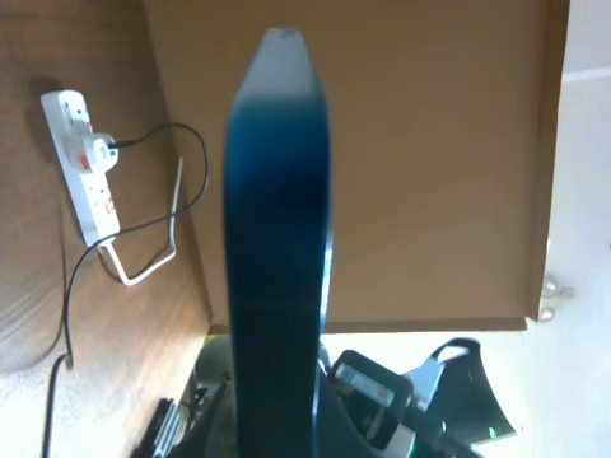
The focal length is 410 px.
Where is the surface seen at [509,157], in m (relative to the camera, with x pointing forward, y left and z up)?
(0.864, -0.418, 0.148)

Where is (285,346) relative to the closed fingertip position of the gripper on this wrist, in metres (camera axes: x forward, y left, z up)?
(-0.036, -0.003, 0.017)

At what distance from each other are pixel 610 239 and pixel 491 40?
89.66 inches

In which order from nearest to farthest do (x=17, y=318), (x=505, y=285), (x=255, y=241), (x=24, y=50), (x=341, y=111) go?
(x=255, y=241), (x=17, y=318), (x=24, y=50), (x=341, y=111), (x=505, y=285)

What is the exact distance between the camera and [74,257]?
0.53 meters

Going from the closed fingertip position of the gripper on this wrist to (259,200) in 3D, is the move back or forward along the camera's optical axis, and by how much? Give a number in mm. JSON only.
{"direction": "back", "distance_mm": 44}

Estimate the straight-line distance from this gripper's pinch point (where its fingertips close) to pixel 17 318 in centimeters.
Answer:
45.1

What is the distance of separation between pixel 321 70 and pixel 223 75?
0.21 m

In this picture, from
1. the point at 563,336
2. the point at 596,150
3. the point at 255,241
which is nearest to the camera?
the point at 255,241

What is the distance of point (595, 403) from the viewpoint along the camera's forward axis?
2.84m

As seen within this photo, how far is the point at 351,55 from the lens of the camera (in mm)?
817

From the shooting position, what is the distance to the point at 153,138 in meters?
0.81

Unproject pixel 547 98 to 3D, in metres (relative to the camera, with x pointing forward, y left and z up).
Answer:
(0.817, -0.470, 0.253)

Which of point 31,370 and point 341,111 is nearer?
point 31,370

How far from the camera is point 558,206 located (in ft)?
8.06

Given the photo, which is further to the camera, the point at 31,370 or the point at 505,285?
the point at 505,285

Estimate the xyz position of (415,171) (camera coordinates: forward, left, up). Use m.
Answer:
(0.886, -0.232, 0.123)

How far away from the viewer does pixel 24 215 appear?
0.45 m

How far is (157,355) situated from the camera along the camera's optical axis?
2.413 ft

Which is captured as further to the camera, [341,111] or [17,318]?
[341,111]

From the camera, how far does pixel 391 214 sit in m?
0.92

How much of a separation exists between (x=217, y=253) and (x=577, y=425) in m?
3.10

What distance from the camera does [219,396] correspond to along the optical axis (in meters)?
0.07

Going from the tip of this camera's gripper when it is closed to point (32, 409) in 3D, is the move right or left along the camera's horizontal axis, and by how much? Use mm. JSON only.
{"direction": "left", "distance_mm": 291}

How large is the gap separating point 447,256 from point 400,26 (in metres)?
0.50

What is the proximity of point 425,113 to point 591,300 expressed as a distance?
2.45m

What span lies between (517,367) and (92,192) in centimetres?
300.0
